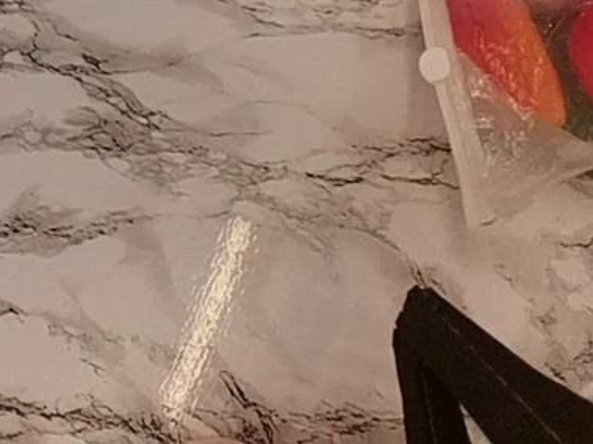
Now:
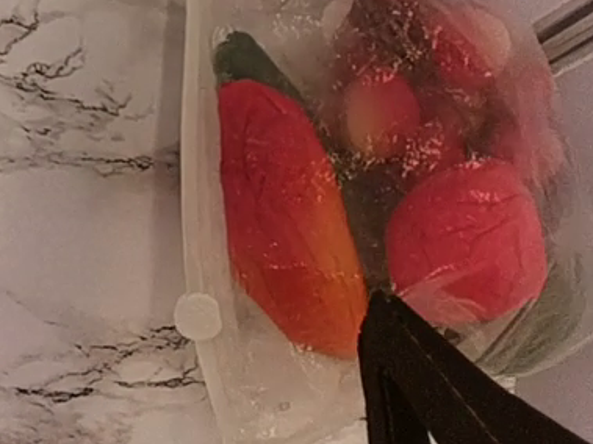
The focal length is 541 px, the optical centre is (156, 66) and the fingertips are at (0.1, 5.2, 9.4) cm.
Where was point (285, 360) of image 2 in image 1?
[502, 104]
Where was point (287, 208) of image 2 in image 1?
[491, 14]
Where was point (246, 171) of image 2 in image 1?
out of view
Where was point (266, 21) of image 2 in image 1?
out of view
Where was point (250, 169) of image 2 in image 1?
out of view
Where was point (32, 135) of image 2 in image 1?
[320, 13]
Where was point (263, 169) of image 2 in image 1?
out of view
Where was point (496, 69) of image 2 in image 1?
out of view
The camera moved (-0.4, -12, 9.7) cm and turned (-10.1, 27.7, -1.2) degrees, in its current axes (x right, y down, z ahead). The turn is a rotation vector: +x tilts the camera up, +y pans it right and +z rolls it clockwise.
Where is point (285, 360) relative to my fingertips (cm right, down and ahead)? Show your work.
Match in image 1: (502, 104)
Lens distortion: too large to triangulate
Depth ≈ 15.9 cm
Right of the camera ≈ 4.3 cm
Down from the camera ≈ 9.8 cm
Offset = (right, down, depth) − fingertips = (4.3, 9.8, 15.9) − (0.1, 5.2, 9.4) = (4.2, 4.6, 6.5) cm
Is that point where the fingertips would close? no
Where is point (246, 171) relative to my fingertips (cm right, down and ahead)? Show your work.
Match in image 1: out of view, so can't triangulate
Depth ≈ 17.8 cm
Right of the camera = (x − centre x) × depth / focal length = (246 − 156) × 17.8 / 541 = 3.0 cm
Down from the camera = (y − centre y) × depth / focal length = (171 − 66) × 17.8 / 541 = 3.5 cm
Offset = (right, down, depth) − fingertips = (3.0, 3.5, 17.8) − (0.1, 5.2, 9.4) = (2.9, -1.7, 8.4) cm
Is that point where the fingertips would close? no
